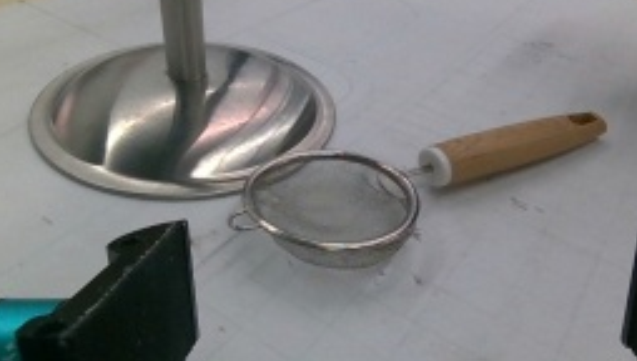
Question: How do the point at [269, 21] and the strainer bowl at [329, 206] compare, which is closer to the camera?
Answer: The strainer bowl at [329, 206] is nearer the lens.

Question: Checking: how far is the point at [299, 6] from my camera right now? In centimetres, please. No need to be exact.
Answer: That's 42 centimetres.

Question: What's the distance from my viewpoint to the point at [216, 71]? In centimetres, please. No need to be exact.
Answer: Somewhere near 31 centimetres.

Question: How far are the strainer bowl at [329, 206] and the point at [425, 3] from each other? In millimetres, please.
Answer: Just about 270 millimetres.

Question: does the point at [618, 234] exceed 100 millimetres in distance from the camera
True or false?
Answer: true

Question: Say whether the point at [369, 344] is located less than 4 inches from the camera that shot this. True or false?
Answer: false

